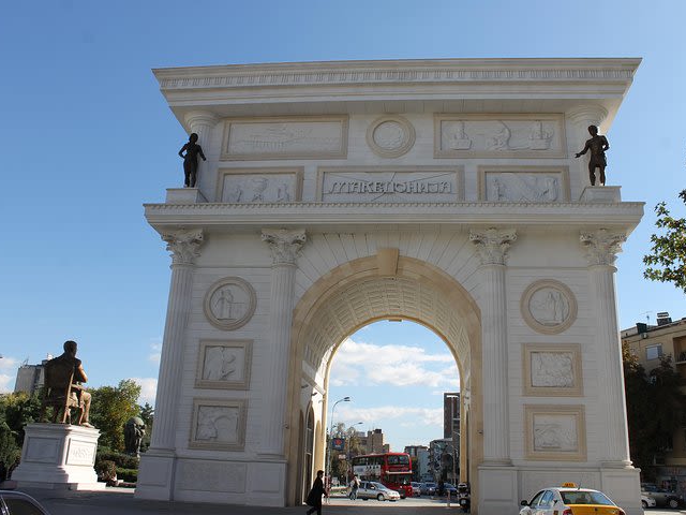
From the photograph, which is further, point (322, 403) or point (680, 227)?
point (322, 403)

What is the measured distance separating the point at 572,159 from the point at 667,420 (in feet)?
108

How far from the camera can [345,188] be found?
2663cm

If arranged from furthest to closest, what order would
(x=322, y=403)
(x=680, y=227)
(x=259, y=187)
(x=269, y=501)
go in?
(x=322, y=403)
(x=259, y=187)
(x=269, y=501)
(x=680, y=227)

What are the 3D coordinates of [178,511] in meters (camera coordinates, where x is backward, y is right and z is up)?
(-19.80, -4.90, -7.56)

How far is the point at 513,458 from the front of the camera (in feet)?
74.9

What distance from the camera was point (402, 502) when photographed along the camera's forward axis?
1569 inches

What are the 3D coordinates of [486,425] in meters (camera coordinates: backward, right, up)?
(-23.20, 5.04, -5.91)

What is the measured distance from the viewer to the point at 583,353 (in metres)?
24.0

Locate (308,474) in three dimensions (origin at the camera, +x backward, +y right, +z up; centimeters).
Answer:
(-2980, -157, -977)

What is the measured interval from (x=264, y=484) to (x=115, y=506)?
563cm

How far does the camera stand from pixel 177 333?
2535 cm

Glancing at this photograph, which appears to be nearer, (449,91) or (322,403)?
(449,91)

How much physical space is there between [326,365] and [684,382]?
36299 mm

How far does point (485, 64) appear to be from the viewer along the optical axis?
87.2 feet

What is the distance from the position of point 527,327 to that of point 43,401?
696 inches

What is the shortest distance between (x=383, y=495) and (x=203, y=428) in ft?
77.6

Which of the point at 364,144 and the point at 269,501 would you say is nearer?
the point at 269,501

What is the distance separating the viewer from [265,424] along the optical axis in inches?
942

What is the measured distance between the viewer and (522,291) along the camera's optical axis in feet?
81.7

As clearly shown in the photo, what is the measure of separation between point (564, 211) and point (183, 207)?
14.5 m

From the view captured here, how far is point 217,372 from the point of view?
25.1 meters

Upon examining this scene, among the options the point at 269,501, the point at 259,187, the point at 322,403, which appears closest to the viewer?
the point at 269,501
